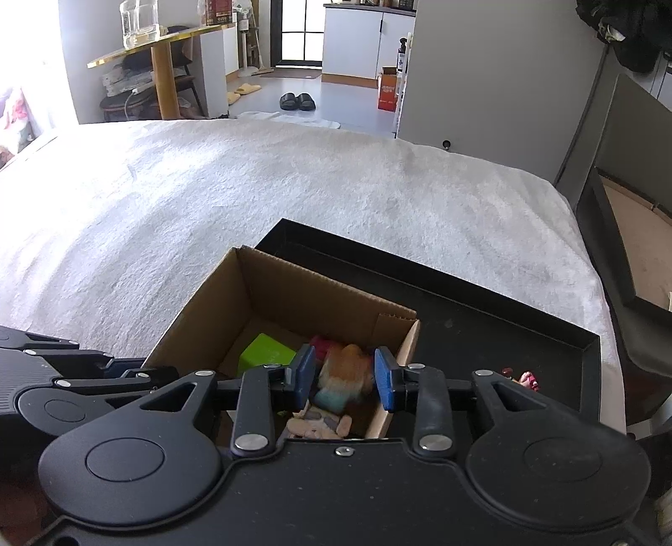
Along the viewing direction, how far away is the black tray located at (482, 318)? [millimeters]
307 mm.
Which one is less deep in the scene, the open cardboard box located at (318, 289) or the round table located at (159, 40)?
The open cardboard box.
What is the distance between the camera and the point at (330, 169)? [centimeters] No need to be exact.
50 cm.
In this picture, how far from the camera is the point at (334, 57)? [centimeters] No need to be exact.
206 cm.
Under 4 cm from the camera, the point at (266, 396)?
Nope.
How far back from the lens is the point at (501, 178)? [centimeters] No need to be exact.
51 cm.
